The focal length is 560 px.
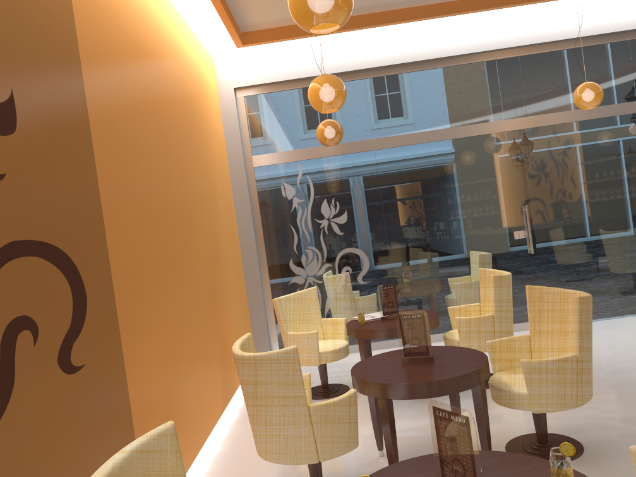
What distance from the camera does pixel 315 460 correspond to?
3058mm

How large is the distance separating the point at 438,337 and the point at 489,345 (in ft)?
10.5

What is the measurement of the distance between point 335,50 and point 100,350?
523 cm

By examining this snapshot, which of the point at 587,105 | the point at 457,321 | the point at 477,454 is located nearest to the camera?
the point at 477,454

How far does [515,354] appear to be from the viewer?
3.94 metres

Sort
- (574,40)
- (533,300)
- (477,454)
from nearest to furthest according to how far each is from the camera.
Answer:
(477,454) < (533,300) < (574,40)

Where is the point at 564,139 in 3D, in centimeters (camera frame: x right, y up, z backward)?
(307, 122, -695)

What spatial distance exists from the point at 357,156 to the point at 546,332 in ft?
12.3

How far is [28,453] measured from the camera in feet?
6.73

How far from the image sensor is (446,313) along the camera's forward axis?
7045mm

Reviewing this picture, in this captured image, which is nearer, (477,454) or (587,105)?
(477,454)

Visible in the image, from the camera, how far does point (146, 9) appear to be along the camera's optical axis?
437cm

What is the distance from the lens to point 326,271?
708 centimetres

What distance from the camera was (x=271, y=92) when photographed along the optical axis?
705 centimetres

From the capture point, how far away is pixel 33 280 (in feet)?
7.36

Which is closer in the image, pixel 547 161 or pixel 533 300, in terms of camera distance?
pixel 533 300

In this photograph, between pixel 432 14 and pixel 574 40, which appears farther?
pixel 574 40

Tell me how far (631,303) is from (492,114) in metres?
2.92

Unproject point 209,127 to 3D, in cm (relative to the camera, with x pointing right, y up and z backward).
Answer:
(-119, 122, -615)

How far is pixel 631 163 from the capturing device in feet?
22.7

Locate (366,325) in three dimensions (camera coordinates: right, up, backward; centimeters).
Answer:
(45, -80, -516)

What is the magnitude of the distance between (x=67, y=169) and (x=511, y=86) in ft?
19.1

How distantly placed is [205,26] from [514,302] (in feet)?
16.0
